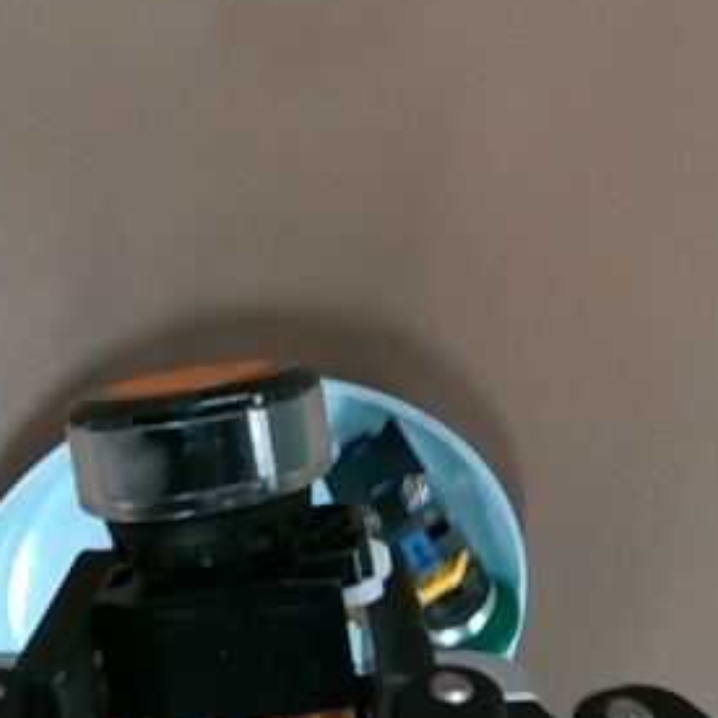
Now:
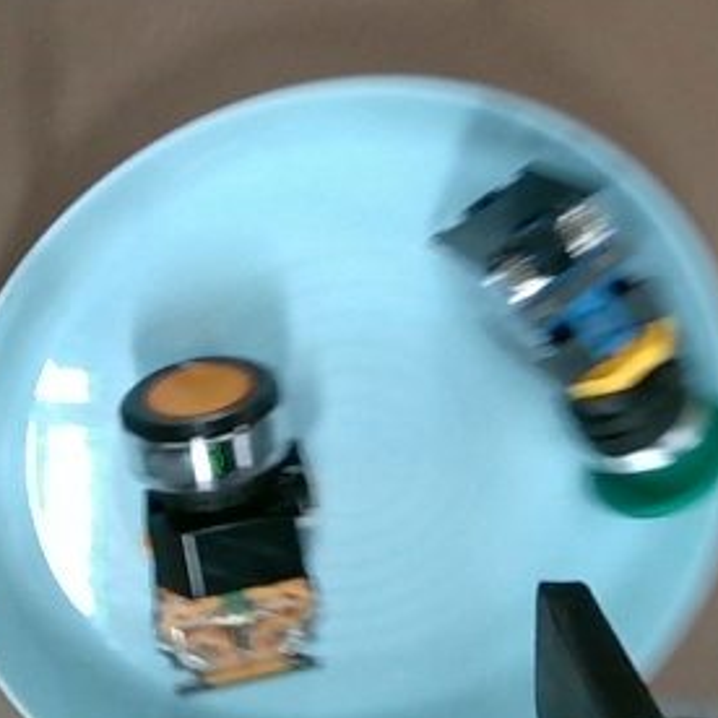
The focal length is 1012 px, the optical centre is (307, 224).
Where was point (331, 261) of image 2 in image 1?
hidden
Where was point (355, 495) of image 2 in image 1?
hidden
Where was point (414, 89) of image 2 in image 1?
hidden
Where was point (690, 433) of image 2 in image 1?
[479, 622]
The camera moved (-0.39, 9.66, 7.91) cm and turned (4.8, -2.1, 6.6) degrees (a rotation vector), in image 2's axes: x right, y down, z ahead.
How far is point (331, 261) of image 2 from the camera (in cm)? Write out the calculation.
Same point in image 1: hidden, so can't triangulate
Depth by eye ≈ 23.1 cm
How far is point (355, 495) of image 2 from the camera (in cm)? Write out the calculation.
Same point in image 1: hidden, so can't triangulate
Depth by eye ≈ 24.7 cm
